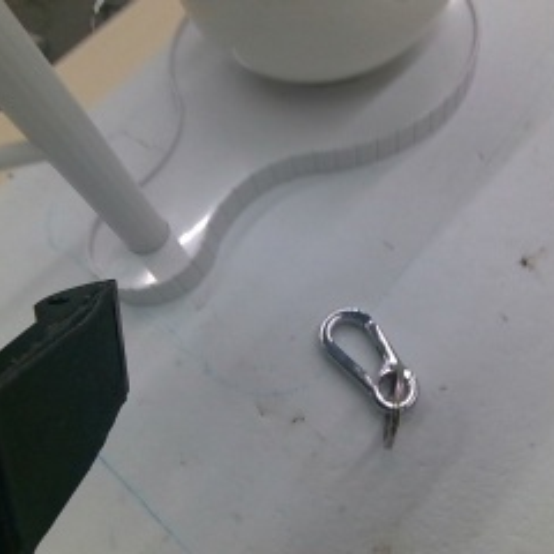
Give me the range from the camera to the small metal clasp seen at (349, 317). 0.208 metres
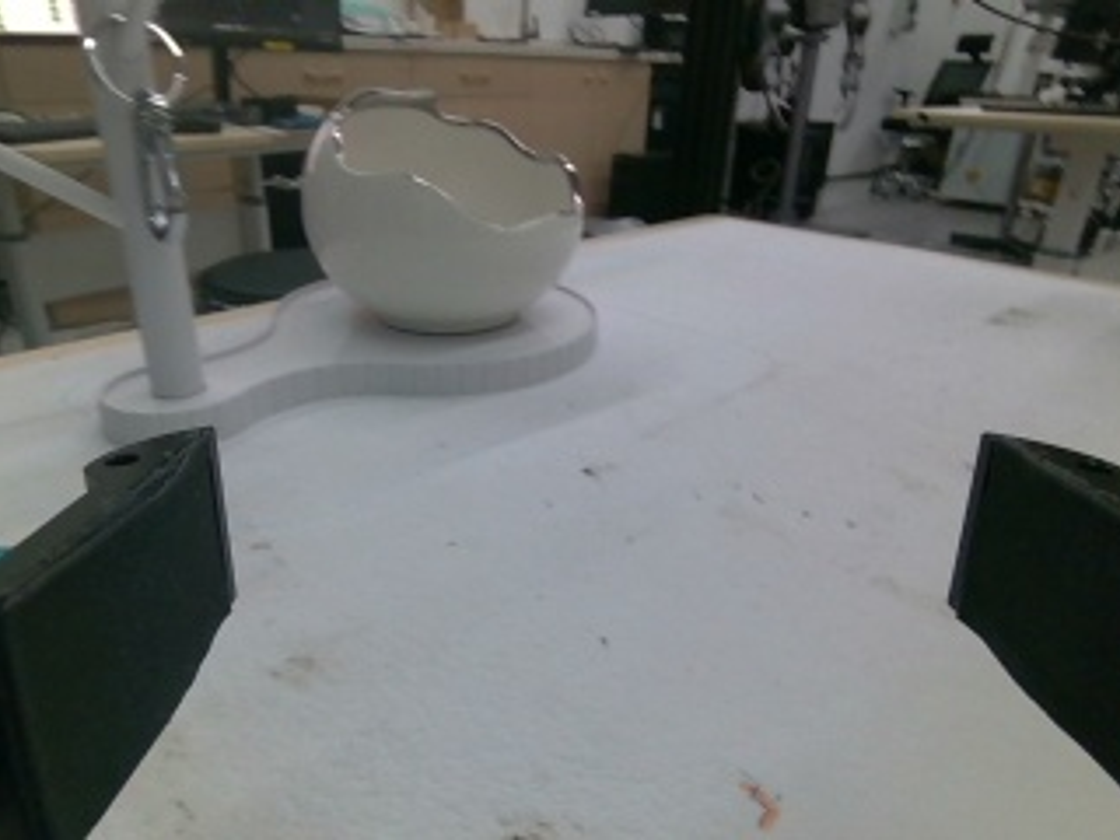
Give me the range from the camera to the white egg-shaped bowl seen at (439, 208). 0.317 metres
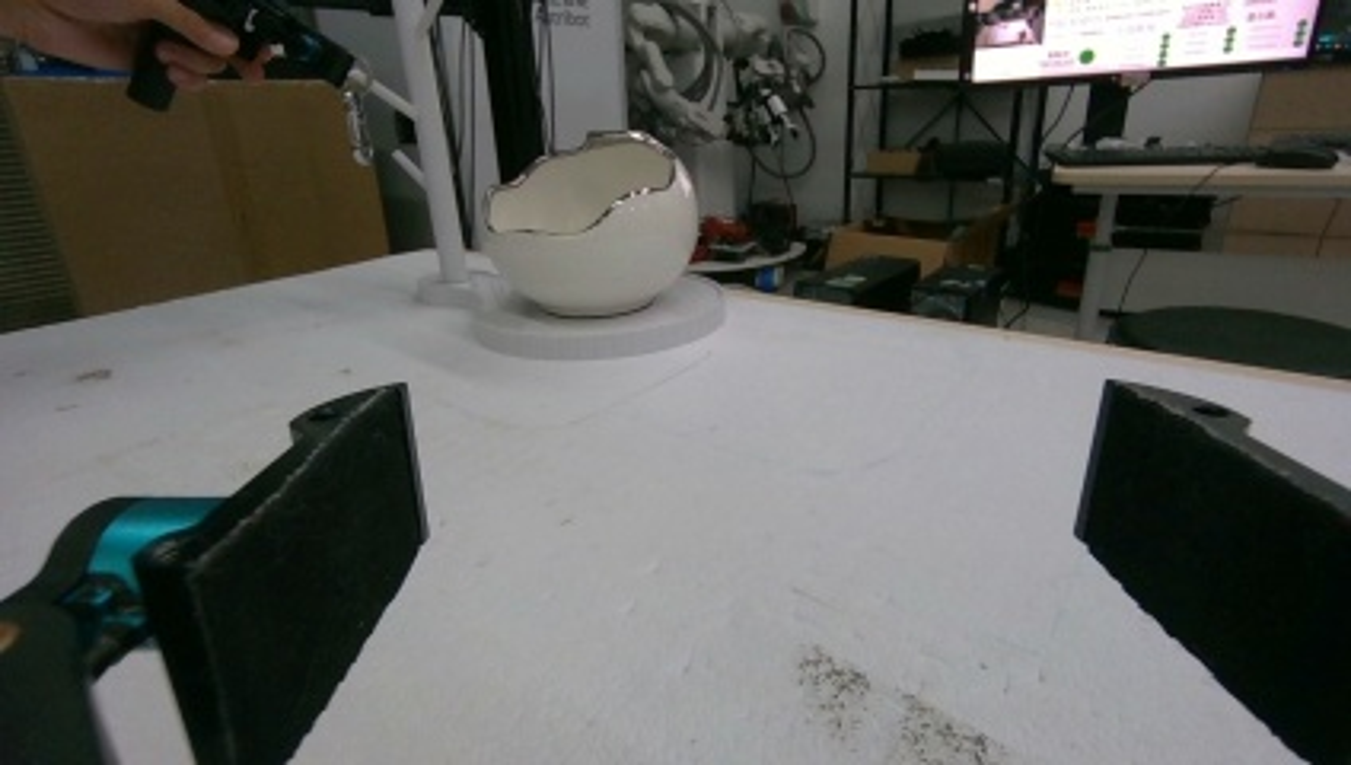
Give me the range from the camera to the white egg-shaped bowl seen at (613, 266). 0.392 metres
